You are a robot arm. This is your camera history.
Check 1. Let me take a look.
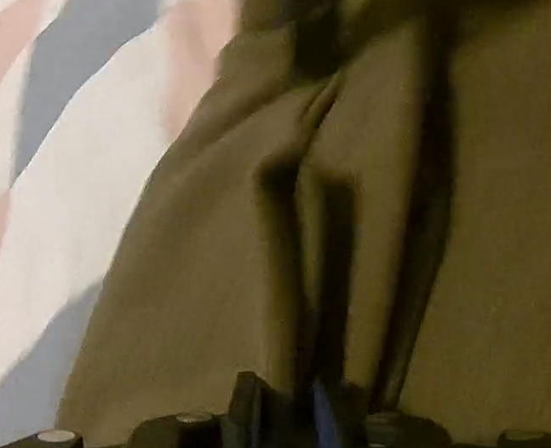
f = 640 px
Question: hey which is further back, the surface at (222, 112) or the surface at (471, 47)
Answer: the surface at (222, 112)

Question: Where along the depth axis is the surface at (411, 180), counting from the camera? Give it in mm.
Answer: approx. 178 mm

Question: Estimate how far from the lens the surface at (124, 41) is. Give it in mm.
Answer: approx. 364 mm

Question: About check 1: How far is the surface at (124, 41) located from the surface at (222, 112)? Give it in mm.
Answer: approx. 165 mm

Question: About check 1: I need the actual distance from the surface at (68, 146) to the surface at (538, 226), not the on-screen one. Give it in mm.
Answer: approx. 260 mm

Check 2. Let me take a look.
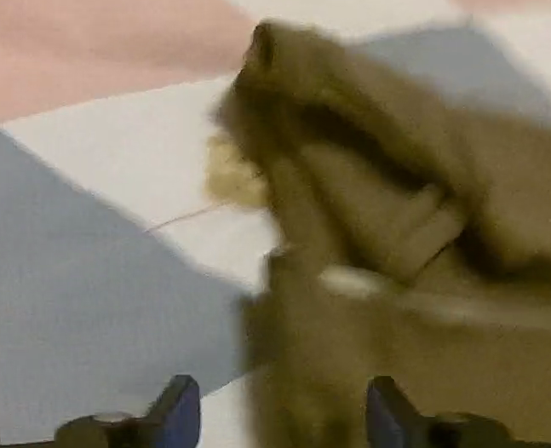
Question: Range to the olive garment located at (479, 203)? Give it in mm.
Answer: approx. 249 mm

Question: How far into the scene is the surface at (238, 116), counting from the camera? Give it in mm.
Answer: approx. 267 mm

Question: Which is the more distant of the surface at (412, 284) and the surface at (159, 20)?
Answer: the surface at (159, 20)

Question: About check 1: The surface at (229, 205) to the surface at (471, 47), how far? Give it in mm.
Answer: approx. 94 mm

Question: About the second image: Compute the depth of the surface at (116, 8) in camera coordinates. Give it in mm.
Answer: approx. 266 mm

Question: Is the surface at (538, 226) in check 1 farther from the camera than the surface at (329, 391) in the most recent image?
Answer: nope

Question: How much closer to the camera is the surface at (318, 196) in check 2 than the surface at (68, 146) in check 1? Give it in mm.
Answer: 91 mm

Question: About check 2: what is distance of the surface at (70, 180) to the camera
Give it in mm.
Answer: approx. 221 mm

